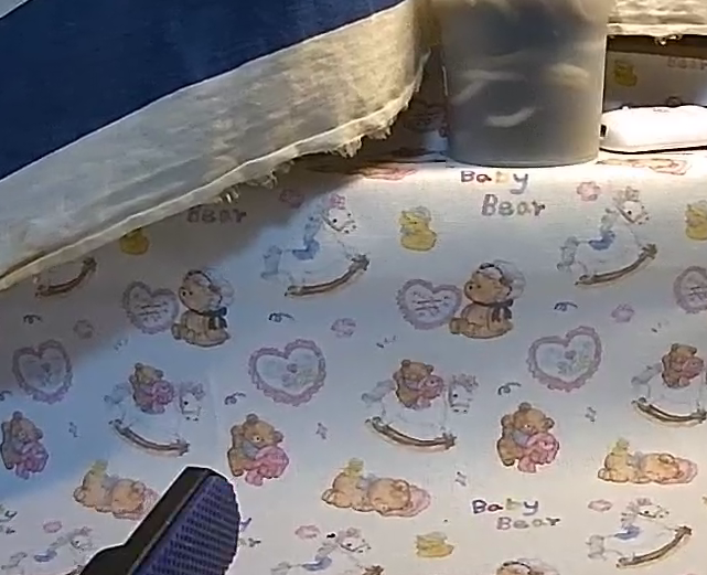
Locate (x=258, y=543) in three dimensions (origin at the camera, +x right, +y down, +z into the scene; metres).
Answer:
(-0.046, 0.111, 0.283)

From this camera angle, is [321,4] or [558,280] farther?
[558,280]

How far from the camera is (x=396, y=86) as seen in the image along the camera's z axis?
29.0 centimetres

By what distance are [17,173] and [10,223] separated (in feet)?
0.066

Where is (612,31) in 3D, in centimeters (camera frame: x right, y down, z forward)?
(13.7, -14.2, 33.3)

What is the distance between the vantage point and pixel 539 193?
0.943 ft

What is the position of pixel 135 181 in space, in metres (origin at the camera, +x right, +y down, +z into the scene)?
(-0.088, -0.040, 0.257)

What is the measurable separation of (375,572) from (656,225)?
19.7cm

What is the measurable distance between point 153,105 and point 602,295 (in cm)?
21.4

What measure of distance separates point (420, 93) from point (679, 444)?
230 mm

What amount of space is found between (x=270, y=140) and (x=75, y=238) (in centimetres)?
8.9

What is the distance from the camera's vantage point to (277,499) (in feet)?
1.015

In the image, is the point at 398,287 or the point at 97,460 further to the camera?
the point at 97,460

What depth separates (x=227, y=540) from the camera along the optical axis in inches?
4.39

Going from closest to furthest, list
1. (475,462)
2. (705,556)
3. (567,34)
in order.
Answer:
(705,556), (567,34), (475,462)

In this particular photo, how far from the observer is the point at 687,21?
0.315 m

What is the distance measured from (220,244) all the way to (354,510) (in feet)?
0.438

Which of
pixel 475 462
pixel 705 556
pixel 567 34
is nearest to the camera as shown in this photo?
pixel 705 556

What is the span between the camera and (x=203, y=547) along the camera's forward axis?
103 millimetres

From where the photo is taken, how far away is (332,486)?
31.3 cm

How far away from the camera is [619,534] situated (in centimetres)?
25.9

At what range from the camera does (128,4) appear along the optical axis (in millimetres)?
245

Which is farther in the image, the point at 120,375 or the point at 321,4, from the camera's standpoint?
the point at 120,375
